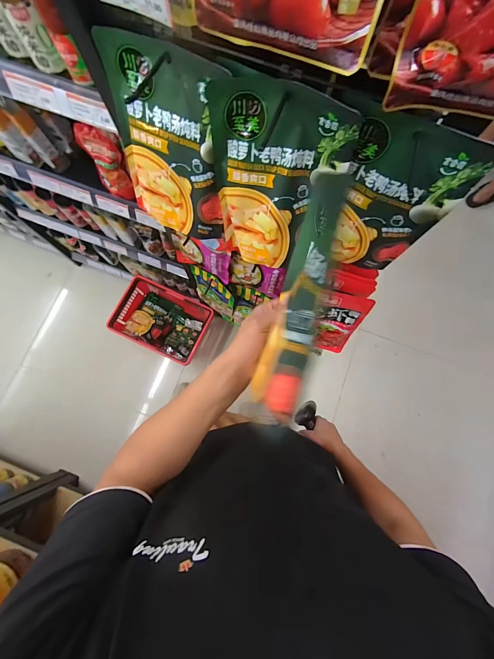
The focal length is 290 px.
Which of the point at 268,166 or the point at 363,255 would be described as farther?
the point at 363,255

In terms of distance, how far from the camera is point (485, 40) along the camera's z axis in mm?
182

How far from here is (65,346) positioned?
1831 mm

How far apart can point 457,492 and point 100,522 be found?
187.4cm

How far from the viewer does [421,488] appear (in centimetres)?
166.2

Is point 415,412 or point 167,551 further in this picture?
point 415,412

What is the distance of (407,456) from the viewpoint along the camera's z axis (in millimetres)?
1789

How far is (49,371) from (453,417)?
8.036ft

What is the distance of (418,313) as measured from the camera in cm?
209.5

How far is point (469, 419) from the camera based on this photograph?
159.6 cm

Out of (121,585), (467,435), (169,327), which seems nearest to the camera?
(121,585)

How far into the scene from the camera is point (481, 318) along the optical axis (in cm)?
170.6

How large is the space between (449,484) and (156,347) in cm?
172.2

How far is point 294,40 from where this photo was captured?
0.749ft

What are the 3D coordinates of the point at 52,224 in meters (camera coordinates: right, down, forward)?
(-0.745, -0.400, 1.094)

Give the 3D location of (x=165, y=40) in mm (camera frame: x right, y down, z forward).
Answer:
(-93, -329, 325)

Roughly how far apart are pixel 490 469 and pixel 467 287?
103.4 cm

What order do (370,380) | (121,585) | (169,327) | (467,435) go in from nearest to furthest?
1. (121,585)
2. (169,327)
3. (467,435)
4. (370,380)

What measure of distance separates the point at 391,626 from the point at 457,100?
1.311 feet

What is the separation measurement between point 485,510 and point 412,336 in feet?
3.60

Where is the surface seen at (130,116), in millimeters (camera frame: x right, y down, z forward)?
(-166, -303, 407)

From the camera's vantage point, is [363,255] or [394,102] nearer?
[394,102]

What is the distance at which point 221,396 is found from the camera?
15.41 inches
